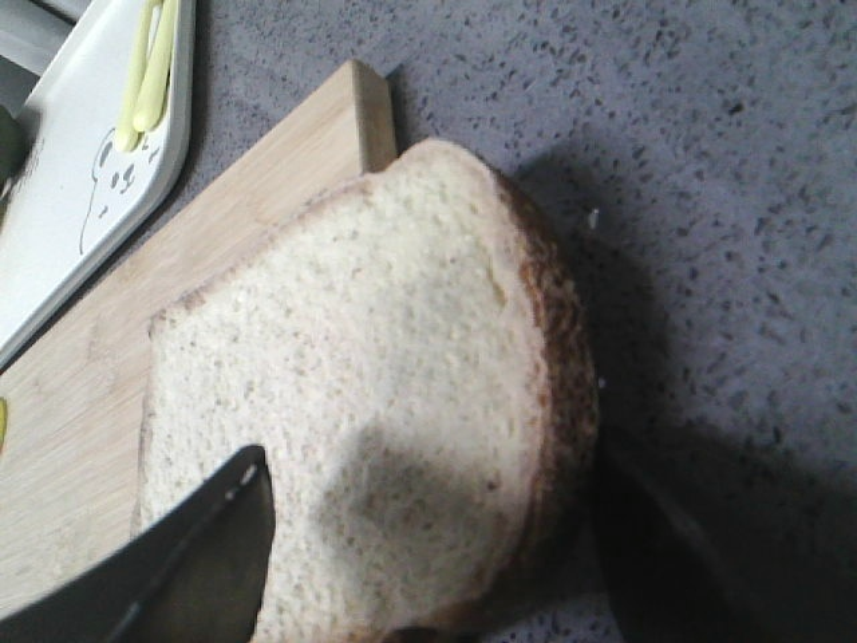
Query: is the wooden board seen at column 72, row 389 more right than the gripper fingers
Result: Nope
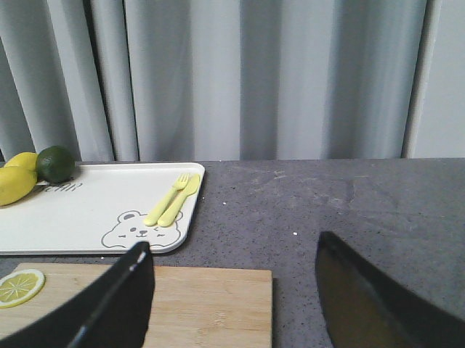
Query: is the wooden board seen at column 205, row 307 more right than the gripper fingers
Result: Nope
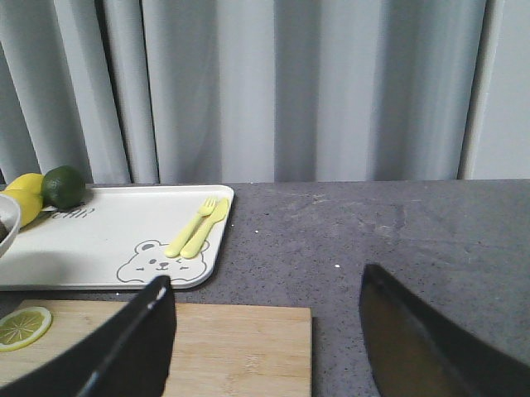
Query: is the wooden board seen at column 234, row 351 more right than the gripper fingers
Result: Nope
